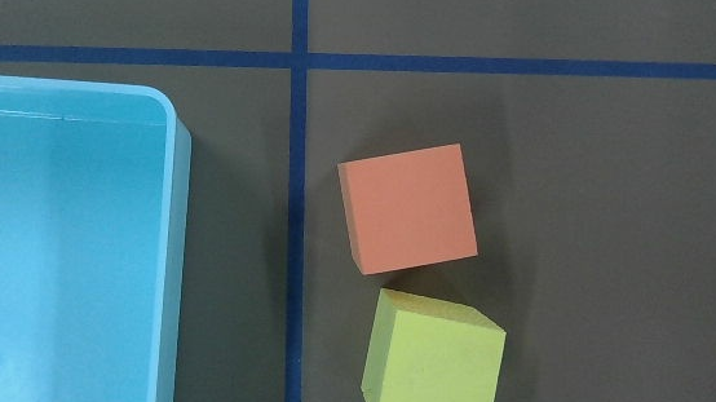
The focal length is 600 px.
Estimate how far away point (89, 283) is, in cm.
37.2
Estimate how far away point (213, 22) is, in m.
0.376
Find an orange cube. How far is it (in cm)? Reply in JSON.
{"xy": [410, 207], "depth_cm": 32.0}
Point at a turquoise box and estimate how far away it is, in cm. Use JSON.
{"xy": [27, 277], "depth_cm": 37.0}
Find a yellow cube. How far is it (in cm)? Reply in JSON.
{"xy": [433, 370], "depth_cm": 32.1}
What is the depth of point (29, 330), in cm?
37.0
